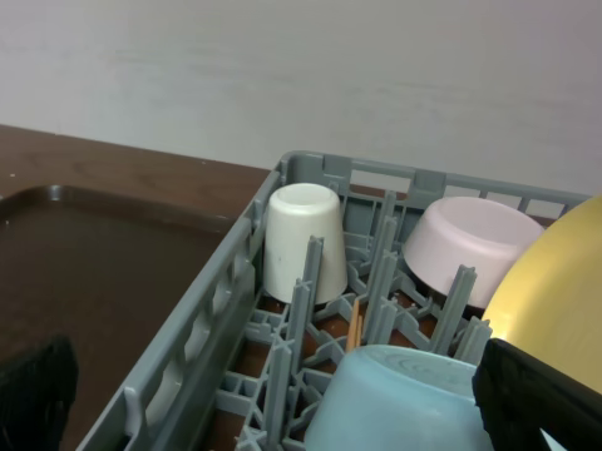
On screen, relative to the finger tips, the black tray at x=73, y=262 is higher.
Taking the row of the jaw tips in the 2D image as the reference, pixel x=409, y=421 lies below it.
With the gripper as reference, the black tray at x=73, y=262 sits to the left.
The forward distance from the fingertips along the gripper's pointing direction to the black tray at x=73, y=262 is 27.1 centimeters.
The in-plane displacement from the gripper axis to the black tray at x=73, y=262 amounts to 19.6 centimeters to the left and 12.8 centimeters down.
